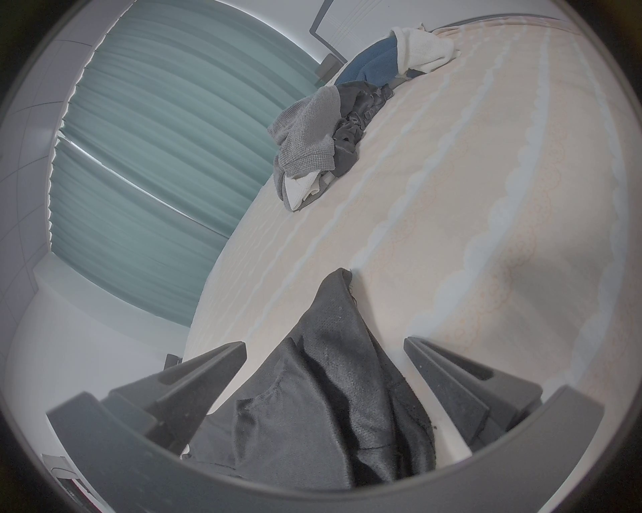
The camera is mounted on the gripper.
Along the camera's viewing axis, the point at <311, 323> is 5.2 in out.
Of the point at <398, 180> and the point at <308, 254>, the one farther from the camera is the point at <308, 254>.
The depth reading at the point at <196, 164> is 44.0 in.
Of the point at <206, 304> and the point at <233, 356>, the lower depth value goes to the point at <233, 356>.
